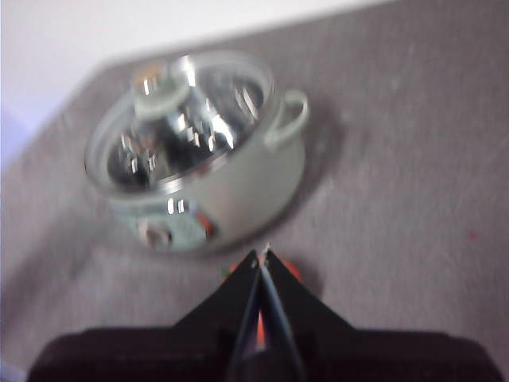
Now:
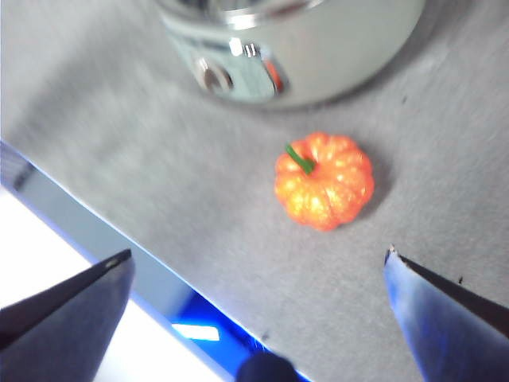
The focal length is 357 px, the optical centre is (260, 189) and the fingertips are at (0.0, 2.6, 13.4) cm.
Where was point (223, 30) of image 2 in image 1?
[159, 196]
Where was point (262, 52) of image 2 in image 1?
[190, 204]
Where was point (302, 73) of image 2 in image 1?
[225, 215]
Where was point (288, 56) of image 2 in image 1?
[212, 205]
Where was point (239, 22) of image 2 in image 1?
[171, 187]
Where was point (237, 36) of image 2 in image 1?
[170, 197]
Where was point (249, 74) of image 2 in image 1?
[184, 226]
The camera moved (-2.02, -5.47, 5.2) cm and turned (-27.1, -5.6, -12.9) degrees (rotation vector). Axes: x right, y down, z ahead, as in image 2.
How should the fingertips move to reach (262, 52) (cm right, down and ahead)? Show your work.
In image 1: (190, 204)
Lens distortion: small
With the camera's turn undone = (190, 204) rotated by (27.1, 5.6, 12.9) degrees = (239, 13)
Shift in y = 13 − 52 = -39 px
Pixels from centre = 13 − 189 = -176 px
Depth = (focal length × move down − pixels from centre × move ahead) ÷ shift = (357 × (-5.47) − (-176) × 5.2) ÷ (-39) = (-1952.79 − (-915.2)) ÷ (-39) = -1037.59 ÷ (-39) = 26.6 cm
Right of the camera = (x − centre x) × depth ÷ focal length = (262 − 260) × 26.6 ÷ 357 = 0.1 cm
Down from the camera = (y − centre y) × depth ÷ focal length = (52 − 189) × 26.6 ÷ 357 = -10.2 cm
From the fingertips = (right, down, depth) − fingertips = (0.1, -10.2, 26.6) − (0.0, 2.6, 13.4) = (0.1, -12.8, 13.2) cm
Is that point where the fingertips would close? no
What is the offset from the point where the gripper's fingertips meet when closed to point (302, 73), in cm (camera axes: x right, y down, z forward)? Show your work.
In image 1: (225, 215)
Lens distortion: small
With the camera's turn undone = (225, 215) rotated by (27.1, 5.6, 12.9) degrees = (274, 34)
Shift in y = 34 − 73 = -39 px
Pixels from centre = 34 − 189 = -155 px
Depth = (focal length × move down − pixels from centre × move ahead) ÷ shift = (357 × (-5.47) − (-155) × 5.2) ÷ (-39) = (-1952.79 − (-806)) ÷ (-39) = -1146.79 ÷ (-39) = 29.4 cm
Right of the camera = (x − centre x) × depth ÷ focal length = (302 − 260) × 29.4 ÷ 357 = 3.5 cm
Down from the camera = (y − centre y) × depth ÷ focal length = (73 − 189) × 29.4 ÷ 357 = -9.6 cm
From the fingertips = (right, down, depth) − fingertips = (3.5, -9.6, 29.4) − (0.0, 2.6, 13.4) = (3.5, -12.2, 16.0) cm
Is that point where the fingertips would close? no
